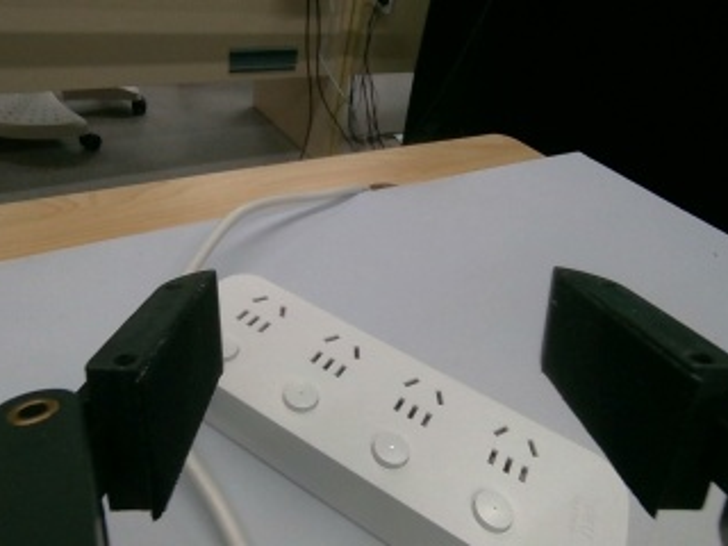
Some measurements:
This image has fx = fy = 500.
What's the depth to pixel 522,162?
50.1 cm

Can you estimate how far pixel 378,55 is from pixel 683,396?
162.5 cm

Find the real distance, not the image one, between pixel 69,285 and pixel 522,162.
41.5 cm

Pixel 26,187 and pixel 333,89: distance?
94.5 cm

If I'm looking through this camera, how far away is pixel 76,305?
25.4 cm

